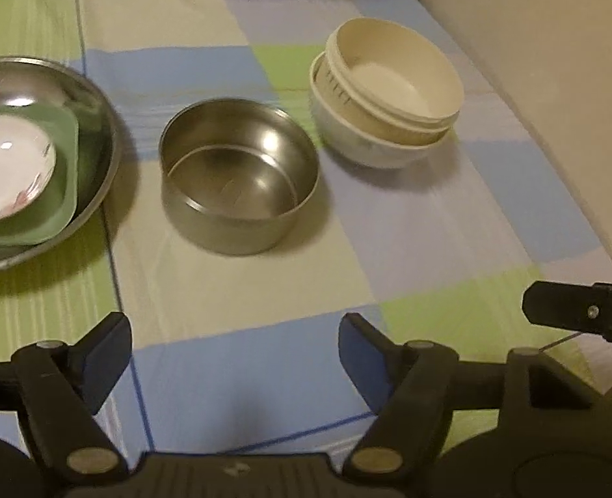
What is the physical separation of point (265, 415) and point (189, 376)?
0.051 meters

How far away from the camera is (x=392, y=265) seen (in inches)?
14.30

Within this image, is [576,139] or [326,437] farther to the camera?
[576,139]

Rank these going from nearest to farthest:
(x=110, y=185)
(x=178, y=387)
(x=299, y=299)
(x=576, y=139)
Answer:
(x=178, y=387) → (x=110, y=185) → (x=299, y=299) → (x=576, y=139)

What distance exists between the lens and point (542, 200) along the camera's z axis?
1.493 feet

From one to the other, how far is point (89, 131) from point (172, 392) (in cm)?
20.4

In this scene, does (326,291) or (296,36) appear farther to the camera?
(296,36)

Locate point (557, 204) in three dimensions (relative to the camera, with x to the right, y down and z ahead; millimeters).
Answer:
(266, -40, 459)

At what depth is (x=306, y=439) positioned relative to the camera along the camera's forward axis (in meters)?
0.280

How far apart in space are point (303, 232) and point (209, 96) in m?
0.155

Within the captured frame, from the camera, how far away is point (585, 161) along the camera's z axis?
0.458m

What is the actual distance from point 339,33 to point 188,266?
0.206 m

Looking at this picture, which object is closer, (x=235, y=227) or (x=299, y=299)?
(x=235, y=227)

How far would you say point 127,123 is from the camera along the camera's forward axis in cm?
36.5

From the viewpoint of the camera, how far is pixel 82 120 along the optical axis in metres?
0.337

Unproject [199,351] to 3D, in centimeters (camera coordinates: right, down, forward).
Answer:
(-6.4, 6.4, 29.1)

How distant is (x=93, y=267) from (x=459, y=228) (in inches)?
11.51

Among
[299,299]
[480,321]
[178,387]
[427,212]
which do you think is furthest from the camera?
[427,212]

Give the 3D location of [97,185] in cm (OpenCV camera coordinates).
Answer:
(-13.9, -4.1, 30.0)

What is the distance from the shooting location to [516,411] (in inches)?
2.90

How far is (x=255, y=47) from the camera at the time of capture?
459 millimetres

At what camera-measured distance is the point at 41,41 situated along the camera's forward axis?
0.394 metres

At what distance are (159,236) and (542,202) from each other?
1.207 ft
